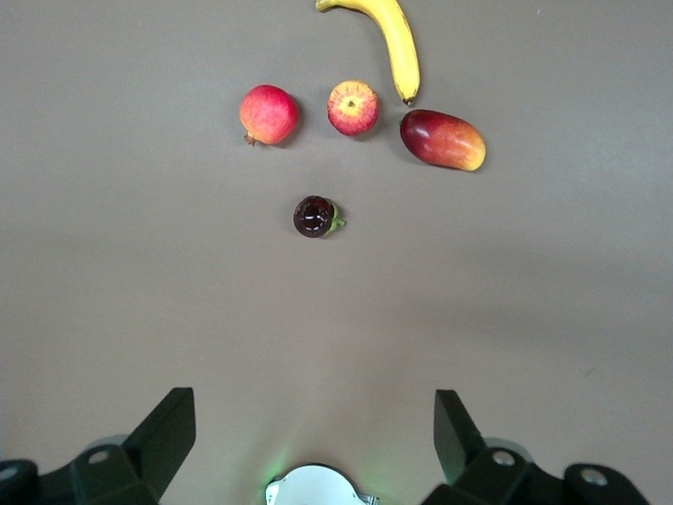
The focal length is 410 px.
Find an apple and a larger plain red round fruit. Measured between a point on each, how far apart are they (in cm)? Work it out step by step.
Apple: pixel (353, 100), depth ≈ 53.1 cm
Larger plain red round fruit: pixel (269, 113), depth ≈ 54.6 cm
Offset across the image ≈ 11.3 cm
Depth offset = 54.6 − 53.1 = 1.5 cm
Distance = √(offset across the image² + depth offset²) = √(11.3² + 1.5²) = 11.4 cm
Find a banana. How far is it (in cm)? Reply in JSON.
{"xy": [403, 60], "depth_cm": 54.6}
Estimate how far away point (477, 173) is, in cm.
59.1
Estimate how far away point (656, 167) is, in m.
0.559
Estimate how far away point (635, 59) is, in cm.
53.7
